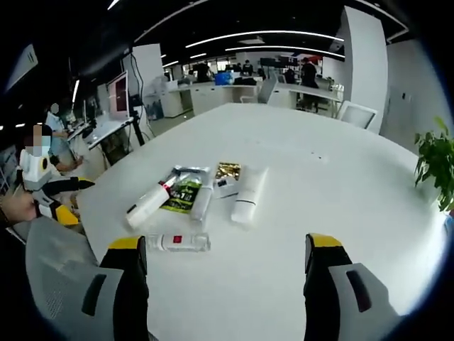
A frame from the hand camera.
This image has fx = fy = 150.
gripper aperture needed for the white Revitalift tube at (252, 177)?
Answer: Around 1.7 in across.
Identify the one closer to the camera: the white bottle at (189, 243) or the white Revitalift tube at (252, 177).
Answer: I'd say the white bottle.
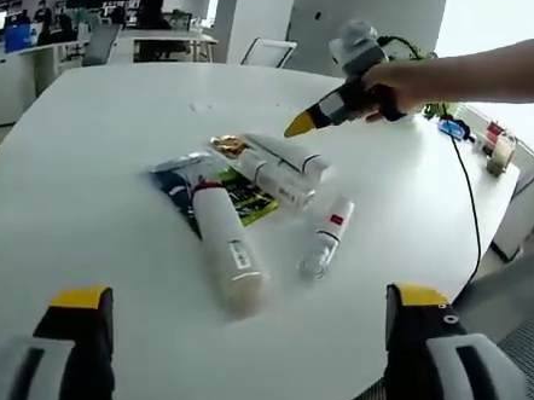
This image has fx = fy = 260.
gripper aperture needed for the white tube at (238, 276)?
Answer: Around 1.5 in across.
